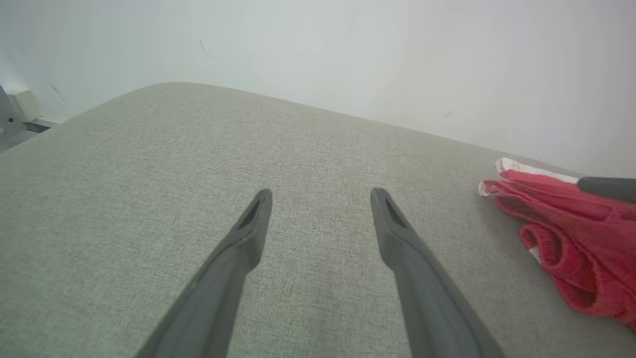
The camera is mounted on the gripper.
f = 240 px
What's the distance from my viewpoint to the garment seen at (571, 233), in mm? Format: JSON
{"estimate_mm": 187}
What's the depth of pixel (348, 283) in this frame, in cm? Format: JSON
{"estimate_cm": 17.3}
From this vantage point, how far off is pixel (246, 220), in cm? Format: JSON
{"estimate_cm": 9.1}
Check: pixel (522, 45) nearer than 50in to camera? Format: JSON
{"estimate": true}
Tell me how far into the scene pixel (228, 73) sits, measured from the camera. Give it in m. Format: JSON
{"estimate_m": 0.583}
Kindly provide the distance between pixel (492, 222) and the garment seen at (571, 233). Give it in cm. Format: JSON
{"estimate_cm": 6.3}
